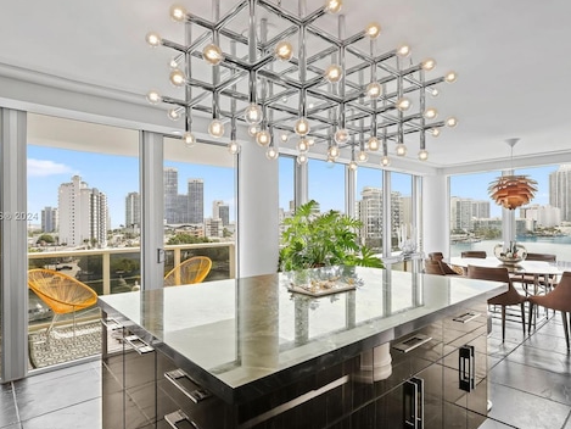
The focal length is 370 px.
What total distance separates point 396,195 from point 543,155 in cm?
253

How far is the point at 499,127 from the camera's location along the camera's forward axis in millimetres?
4733

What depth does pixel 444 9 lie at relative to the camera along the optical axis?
208 cm

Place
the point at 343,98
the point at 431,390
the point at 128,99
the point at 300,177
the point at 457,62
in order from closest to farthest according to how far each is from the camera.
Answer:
the point at 431,390 → the point at 343,98 → the point at 457,62 → the point at 128,99 → the point at 300,177

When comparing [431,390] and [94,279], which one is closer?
[431,390]

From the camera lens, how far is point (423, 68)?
2266 millimetres

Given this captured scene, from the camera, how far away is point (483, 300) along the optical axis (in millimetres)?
2159

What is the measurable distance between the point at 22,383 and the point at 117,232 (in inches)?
58.9

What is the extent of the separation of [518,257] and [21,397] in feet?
18.9

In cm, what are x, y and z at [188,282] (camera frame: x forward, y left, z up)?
(417, 113, -78)

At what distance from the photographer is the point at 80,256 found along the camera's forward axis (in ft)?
11.4

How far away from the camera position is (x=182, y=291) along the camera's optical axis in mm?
2157

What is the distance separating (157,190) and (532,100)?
3.89m

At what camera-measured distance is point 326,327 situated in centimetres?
146

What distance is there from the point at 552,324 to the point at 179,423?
5.15 m

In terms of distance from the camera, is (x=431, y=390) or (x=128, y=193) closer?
(x=431, y=390)

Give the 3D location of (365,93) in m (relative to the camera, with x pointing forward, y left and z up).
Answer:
(2.10, -0.45, 0.69)

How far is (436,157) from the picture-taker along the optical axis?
6.90m

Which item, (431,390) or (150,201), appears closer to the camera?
(431,390)

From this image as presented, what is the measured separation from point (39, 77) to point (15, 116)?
1.66ft

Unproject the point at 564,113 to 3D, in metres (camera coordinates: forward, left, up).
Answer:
(4.17, -3.07, 1.11)

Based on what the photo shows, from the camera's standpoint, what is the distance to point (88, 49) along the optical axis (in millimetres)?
2463

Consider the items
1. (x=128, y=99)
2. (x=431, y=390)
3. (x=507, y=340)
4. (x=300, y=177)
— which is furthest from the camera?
(x=300, y=177)
